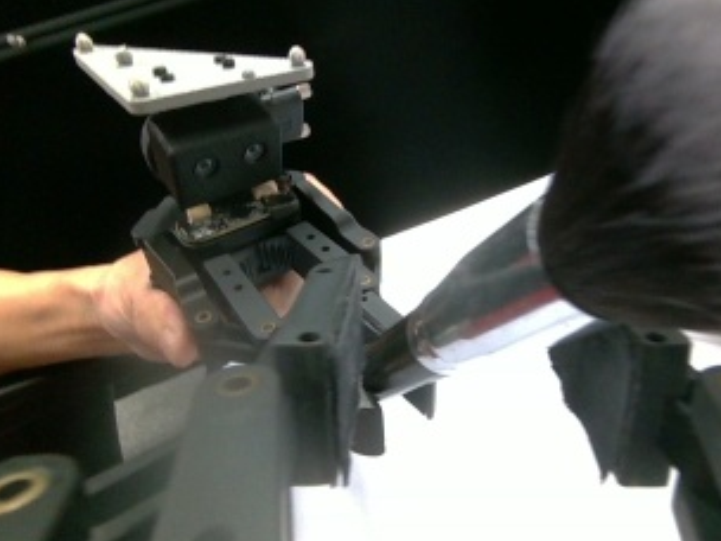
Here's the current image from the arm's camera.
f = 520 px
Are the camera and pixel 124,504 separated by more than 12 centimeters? no
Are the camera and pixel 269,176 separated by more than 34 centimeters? no
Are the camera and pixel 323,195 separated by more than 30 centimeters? no
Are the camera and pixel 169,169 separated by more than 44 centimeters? no
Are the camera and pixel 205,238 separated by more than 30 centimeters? no
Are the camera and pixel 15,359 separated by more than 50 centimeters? no
